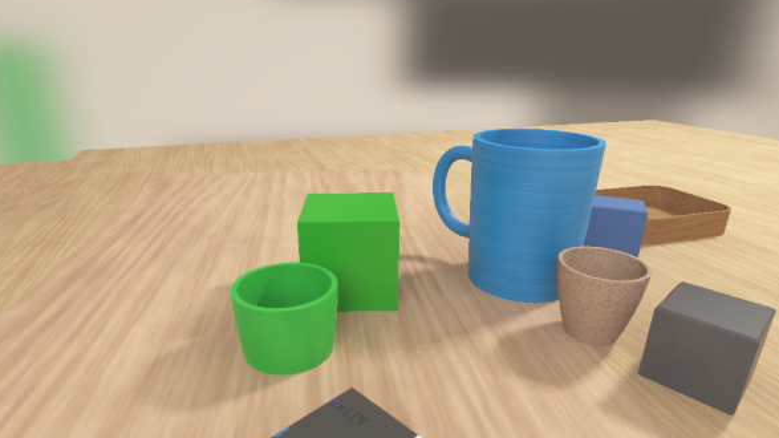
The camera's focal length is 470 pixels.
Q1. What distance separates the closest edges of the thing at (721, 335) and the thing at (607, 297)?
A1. about 1.0 centimeters

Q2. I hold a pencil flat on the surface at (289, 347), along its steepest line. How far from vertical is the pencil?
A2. about 5°

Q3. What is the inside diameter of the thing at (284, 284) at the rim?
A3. about 4.7 centimeters

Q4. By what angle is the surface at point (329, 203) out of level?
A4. about 0°

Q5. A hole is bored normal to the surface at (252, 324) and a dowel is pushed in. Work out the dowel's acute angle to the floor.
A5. about 3°

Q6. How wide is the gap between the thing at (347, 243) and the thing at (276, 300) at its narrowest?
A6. about 1.0 centimeters

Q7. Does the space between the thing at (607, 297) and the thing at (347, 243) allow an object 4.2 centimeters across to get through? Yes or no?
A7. yes

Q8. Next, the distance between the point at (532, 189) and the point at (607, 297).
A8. about 7.1 centimeters

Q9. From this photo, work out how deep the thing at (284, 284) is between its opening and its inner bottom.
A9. about 3.4 centimeters

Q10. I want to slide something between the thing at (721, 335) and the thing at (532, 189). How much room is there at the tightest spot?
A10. about 6.0 centimeters

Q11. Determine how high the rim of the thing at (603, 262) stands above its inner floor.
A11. about 3.9 centimeters

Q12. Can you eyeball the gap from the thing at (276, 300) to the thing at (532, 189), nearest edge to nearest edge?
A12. about 10.5 centimeters

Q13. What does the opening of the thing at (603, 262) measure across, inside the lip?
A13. about 4.1 centimeters

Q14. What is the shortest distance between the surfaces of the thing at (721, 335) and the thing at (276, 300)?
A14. about 14.9 centimeters

